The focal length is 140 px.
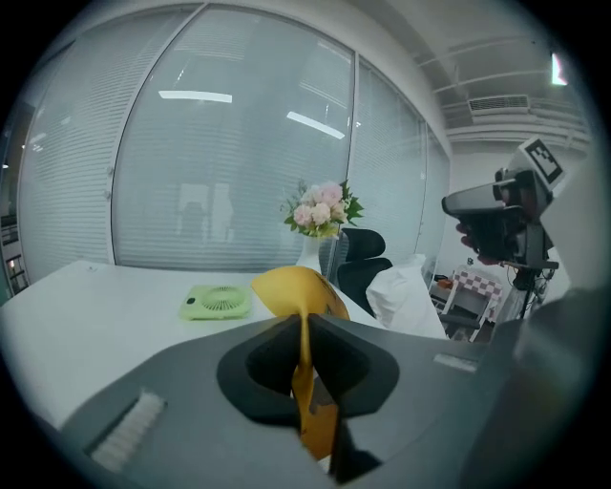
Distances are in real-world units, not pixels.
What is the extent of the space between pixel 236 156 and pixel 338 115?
57.7 cm

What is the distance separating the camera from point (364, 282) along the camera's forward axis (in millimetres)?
579

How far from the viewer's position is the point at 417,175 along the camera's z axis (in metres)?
1.055

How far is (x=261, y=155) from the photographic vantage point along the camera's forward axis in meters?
0.507

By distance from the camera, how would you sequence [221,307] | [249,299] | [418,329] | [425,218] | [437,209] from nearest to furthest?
[221,307]
[249,299]
[418,329]
[425,218]
[437,209]

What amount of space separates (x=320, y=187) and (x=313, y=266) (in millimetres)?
216

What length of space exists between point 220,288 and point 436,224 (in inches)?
91.58

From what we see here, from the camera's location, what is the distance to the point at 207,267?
1.660 ft

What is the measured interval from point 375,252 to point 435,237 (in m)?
1.645

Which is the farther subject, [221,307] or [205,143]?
[205,143]

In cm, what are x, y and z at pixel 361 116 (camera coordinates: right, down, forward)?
(33.3, -76.2, 66.5)

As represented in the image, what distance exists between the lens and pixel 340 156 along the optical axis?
0.665 metres

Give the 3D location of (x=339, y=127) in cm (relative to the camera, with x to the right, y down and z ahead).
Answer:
(17.7, -61.2, 62.4)

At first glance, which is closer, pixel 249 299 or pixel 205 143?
pixel 249 299

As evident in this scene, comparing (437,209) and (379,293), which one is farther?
(437,209)

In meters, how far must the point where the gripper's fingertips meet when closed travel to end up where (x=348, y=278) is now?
0.482

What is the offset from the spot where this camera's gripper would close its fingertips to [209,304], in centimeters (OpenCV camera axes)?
(-23.0, 8.6, 17.3)

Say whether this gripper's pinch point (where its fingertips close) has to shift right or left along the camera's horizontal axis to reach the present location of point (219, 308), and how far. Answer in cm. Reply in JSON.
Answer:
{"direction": "left", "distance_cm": 20.2}

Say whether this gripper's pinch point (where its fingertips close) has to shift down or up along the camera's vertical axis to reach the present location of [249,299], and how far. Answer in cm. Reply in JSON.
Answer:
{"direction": "down", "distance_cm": 8.7}

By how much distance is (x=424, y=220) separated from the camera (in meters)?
1.272

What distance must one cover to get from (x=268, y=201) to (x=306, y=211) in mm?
346

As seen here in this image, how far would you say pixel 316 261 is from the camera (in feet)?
1.348

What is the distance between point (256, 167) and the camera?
513mm

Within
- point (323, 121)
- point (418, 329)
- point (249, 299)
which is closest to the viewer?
point (249, 299)

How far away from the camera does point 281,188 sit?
0.576m

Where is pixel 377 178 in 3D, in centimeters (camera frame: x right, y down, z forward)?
(45.7, -41.9, 81.4)

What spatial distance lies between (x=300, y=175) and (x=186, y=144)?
0.473 metres
